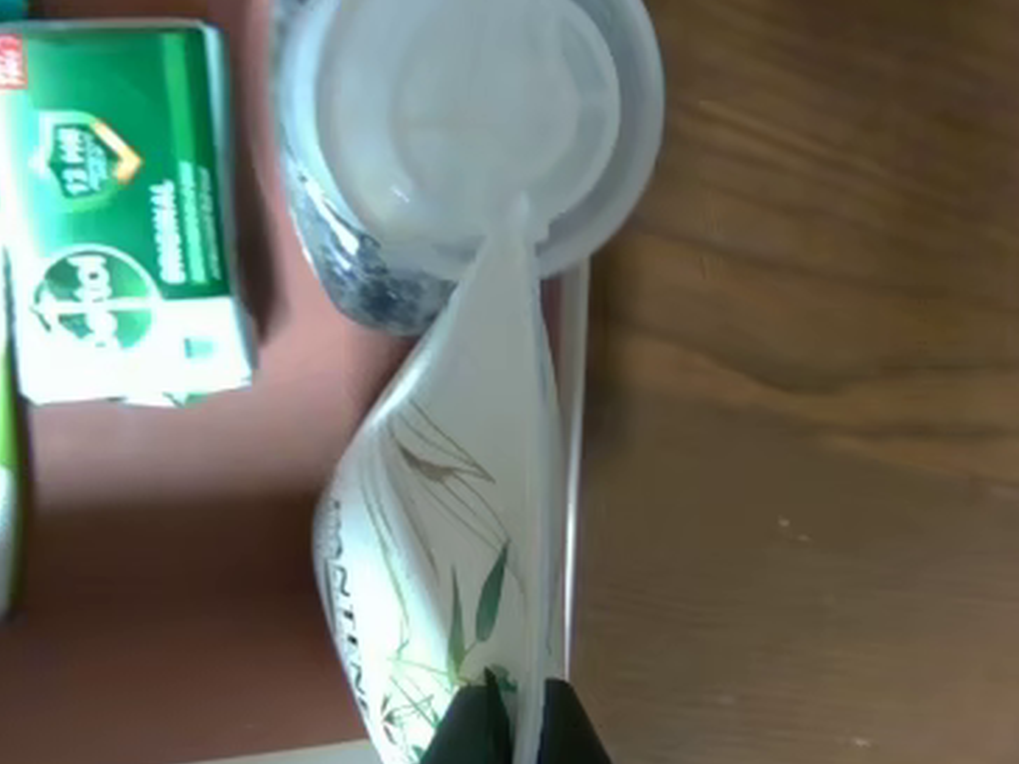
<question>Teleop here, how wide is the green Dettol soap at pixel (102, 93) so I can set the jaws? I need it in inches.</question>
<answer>1.9in</answer>
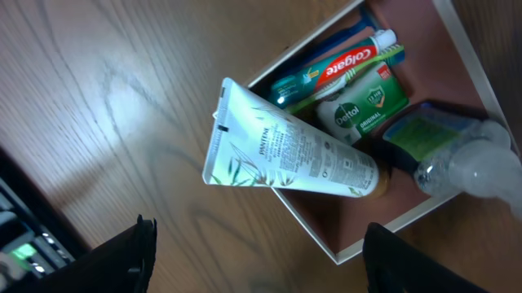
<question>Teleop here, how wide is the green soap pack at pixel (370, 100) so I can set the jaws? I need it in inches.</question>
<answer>2.0in</answer>
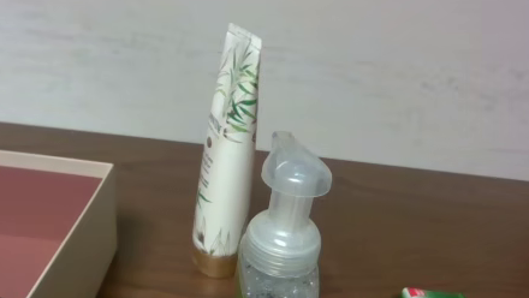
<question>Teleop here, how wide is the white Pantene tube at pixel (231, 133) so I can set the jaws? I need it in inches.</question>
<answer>1.5in</answer>
